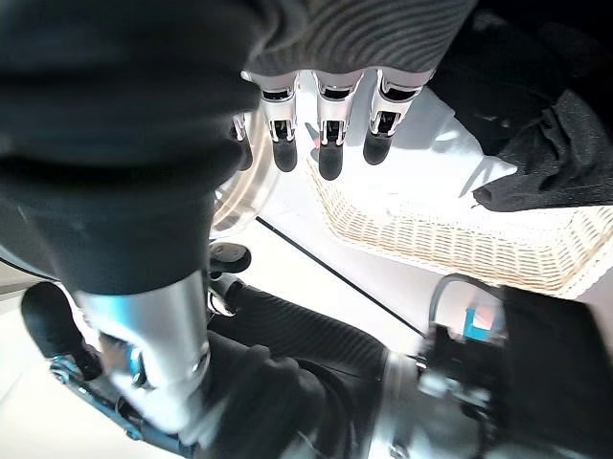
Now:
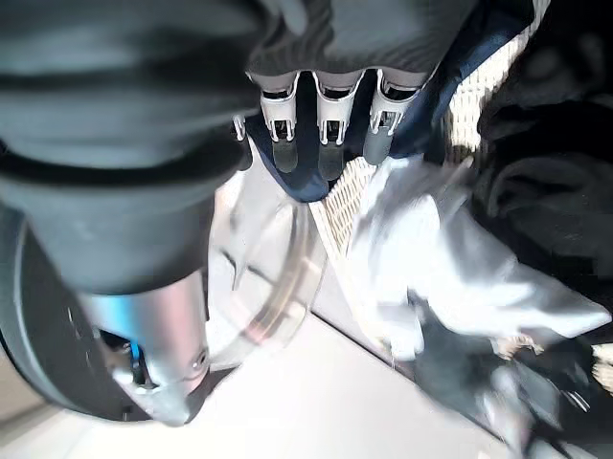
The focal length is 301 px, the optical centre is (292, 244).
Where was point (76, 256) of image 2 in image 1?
on the gripper
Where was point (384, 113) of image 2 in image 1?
on the gripper
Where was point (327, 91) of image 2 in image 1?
on the gripper
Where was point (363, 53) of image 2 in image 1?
on the gripper
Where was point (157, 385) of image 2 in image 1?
on the gripper
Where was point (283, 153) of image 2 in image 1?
on the gripper
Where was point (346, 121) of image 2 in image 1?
on the gripper
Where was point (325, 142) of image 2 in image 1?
on the gripper
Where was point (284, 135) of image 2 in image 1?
on the gripper
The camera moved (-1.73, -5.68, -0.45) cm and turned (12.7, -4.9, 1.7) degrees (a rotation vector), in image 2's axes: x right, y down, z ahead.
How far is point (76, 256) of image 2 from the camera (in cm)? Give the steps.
Match in image 1: it moves with the camera, so can't triangulate
Depth ~ 6.9 cm
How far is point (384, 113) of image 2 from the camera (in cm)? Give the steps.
Match in image 1: it moves with the camera, so can't triangulate
Depth ~ 11.9 cm
